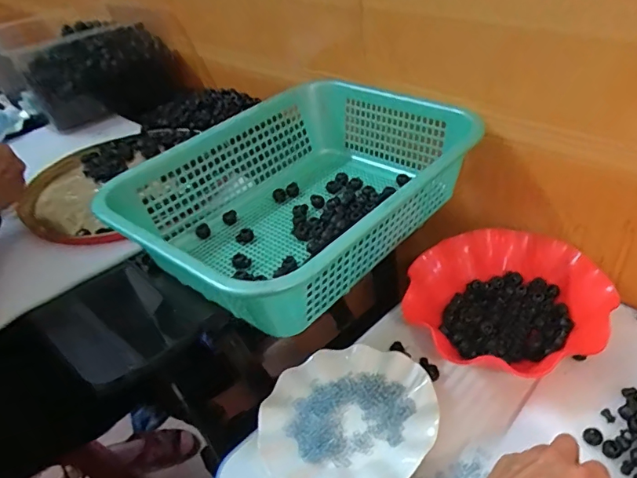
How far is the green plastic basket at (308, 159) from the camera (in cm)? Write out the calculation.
Endpoints: (233, 314), (463, 109)
Real size ≈ 36.4 cm
Apparent size = √((463 − 233)² + (314 − 109)²) = 308 px
Focal length ≈ 490 px
Distance from the camera = focal length × real size ÷ apparent size = 490 × 36.4 ÷ 308 = 57.9 cm
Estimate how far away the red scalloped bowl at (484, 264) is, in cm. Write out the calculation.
Endpoints: (401, 302), (620, 302)
Real size ≈ 26.0 cm
Apparent size = 620 − 401 = 219 px
Distance from the camera = focal length × real size ÷ apparent size = 490 × 26.0 ÷ 219 = 58.2 cm
